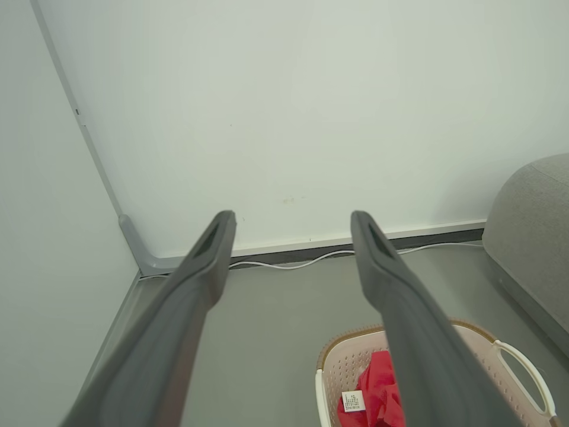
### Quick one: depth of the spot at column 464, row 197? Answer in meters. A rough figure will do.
0.74 m, roughly.

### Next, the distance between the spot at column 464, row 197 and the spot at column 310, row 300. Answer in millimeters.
About 475 mm, straight-line.

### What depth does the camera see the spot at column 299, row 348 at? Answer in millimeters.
Depth: 574 mm.

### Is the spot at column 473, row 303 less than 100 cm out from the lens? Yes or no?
yes

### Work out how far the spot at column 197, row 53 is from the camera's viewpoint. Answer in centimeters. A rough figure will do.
It's about 52 cm away.

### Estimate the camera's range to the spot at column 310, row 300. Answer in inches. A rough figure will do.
It's about 26 in away.

